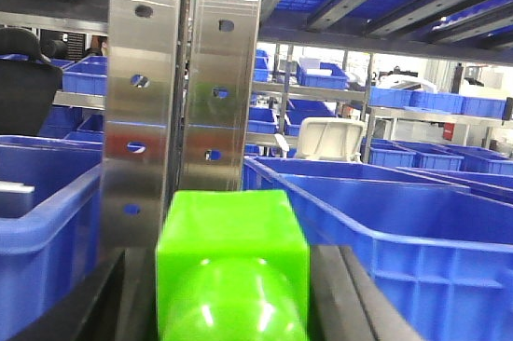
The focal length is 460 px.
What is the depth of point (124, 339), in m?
0.09
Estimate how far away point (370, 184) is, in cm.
74.0
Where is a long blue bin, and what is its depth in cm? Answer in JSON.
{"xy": [446, 252], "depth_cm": 33.8}
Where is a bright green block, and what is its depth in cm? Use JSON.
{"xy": [232, 250], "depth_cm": 9.2}
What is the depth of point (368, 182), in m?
0.74
